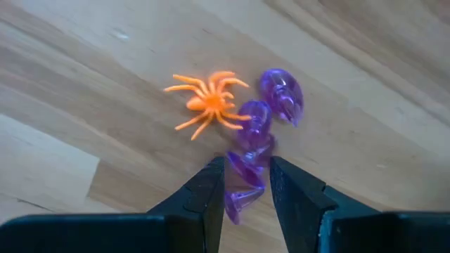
Seen from the reverse side of a transparent slide of this photo, which side of the orange spider is the purple cone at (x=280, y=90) on: left or right?
Options: right | left
left
If a robot asked for the leftmost of the orange spider and the purple cone picked the orange spider, did it make a mistake?
Options: yes | no
no
